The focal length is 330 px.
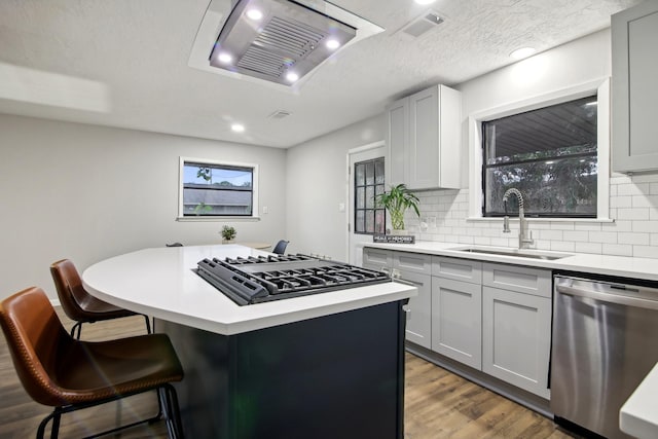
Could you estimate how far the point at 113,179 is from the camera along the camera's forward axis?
4.63 meters

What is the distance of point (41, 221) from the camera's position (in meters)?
4.23

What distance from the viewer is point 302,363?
105 centimetres

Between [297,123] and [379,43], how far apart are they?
7.28 ft

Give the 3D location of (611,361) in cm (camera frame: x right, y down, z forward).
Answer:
(144, 72, 168)

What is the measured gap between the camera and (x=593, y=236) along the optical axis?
226 centimetres

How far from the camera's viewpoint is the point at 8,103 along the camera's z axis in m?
3.64

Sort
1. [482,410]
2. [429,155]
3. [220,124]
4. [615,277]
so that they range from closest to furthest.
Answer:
[615,277] < [482,410] < [429,155] < [220,124]

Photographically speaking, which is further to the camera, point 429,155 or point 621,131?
point 429,155

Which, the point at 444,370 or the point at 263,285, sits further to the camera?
the point at 444,370

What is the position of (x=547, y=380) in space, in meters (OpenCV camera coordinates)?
(1.29, 0.96, 1.95)

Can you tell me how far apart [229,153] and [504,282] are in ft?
15.2

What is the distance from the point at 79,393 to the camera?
3.41 feet

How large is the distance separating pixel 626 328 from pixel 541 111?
1.74 metres

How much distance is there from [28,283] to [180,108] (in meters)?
2.96

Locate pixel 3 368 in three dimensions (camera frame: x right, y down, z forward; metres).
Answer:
(-2.51, 1.15, 2.55)

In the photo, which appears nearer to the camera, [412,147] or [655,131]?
[655,131]

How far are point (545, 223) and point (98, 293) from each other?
2822mm

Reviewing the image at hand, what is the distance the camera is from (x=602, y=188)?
220 centimetres

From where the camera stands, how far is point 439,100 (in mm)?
2990

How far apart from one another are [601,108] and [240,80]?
2849 mm

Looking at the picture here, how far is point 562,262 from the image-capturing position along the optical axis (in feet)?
6.19

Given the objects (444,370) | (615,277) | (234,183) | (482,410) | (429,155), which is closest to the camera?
(615,277)
